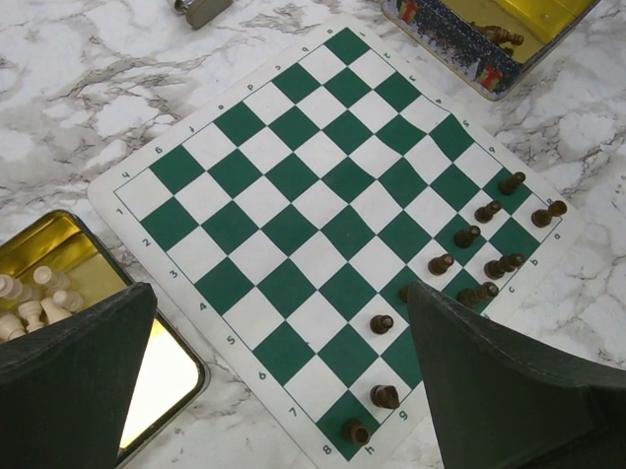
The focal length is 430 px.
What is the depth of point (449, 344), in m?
0.110
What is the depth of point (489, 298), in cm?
35.3
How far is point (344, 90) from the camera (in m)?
0.431
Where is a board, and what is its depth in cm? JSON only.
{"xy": [286, 208], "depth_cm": 38.4}
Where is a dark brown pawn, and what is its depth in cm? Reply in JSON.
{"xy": [541, 217], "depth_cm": 39.4}
